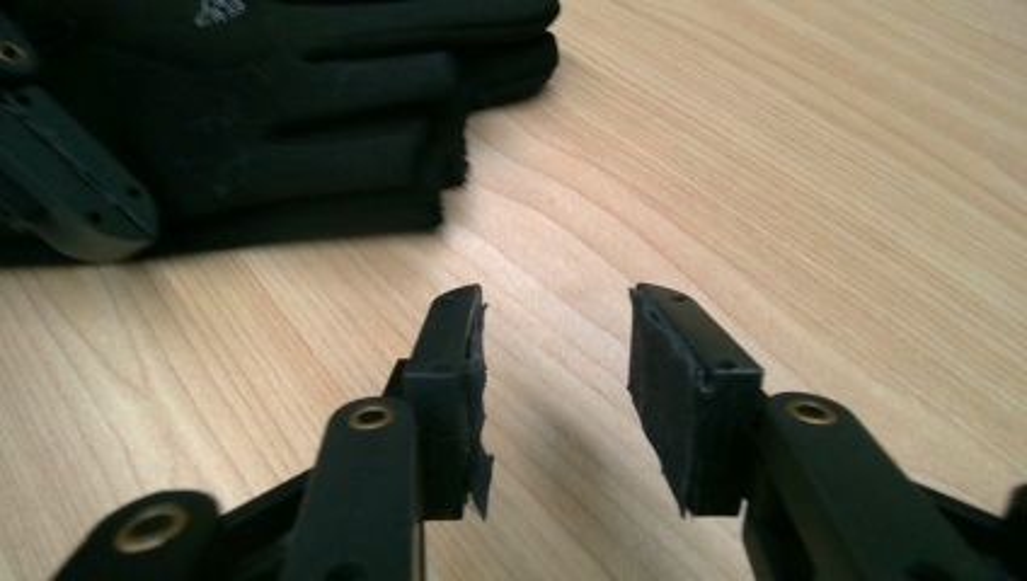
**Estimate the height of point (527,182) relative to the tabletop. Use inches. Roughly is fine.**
0 inches

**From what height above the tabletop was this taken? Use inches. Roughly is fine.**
5 inches

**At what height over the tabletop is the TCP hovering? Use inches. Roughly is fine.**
1 inch

